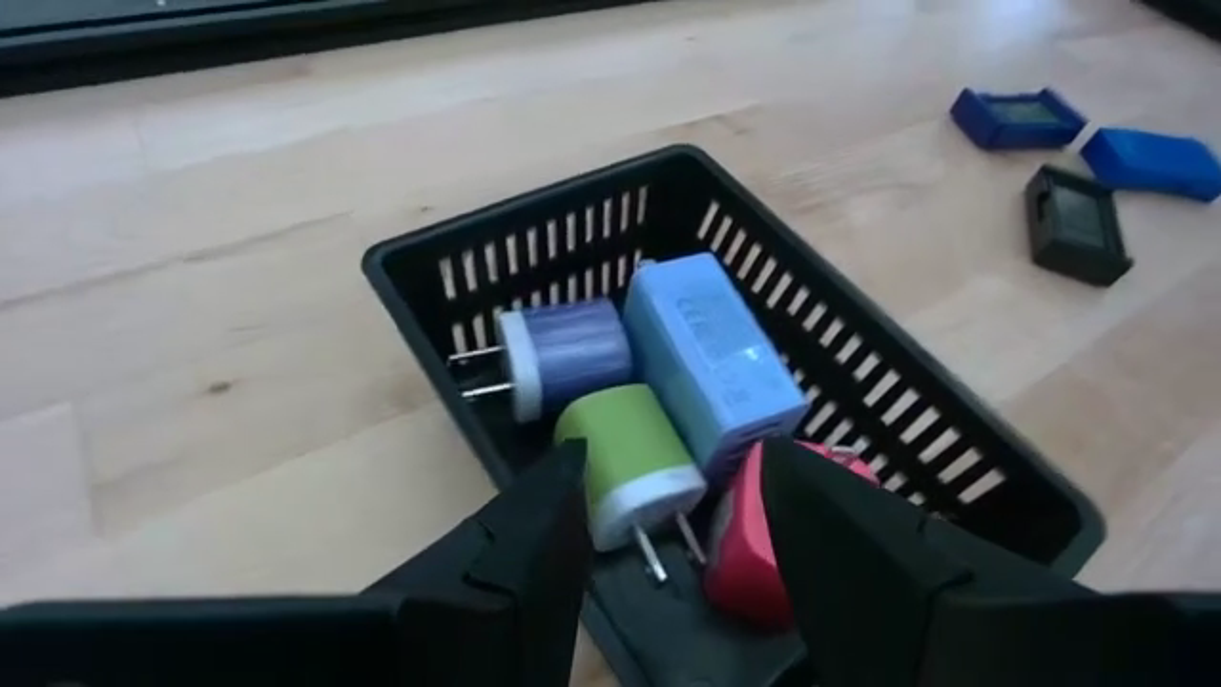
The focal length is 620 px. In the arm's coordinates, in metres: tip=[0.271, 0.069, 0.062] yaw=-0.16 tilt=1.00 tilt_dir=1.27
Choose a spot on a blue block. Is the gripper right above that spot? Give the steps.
Blue block: at (1141, 161)
Going straight down, the gripper lands at: (596, 579)
Offset right in the picture ≈ 0.280 m
Offset up in the picture ≈ 0.219 m
Picture right, in the arm's axes = (cos(yaw), sin(yaw)) = (cos(-0.16), sin(-0.16)) = (0.987, -0.159)
Picture up, in the arm's axes = (-sin(yaw), cos(yaw)) = (0.159, 0.987)
Move = offset right × picture right + offset up × picture up = 0.280 × (0.987, -0.159) + 0.219 × (0.159, 0.987) = (0.311, 0.172) m
Goal = tip + move = (0.271, 0.069) + (0.311, 0.172) = (0.582, 0.241) m
Distance to move = √(0.311² + 0.172²) = 0.355 m
Lined up (within 0.02 m)? 0.355 ≥ 0.02, so no
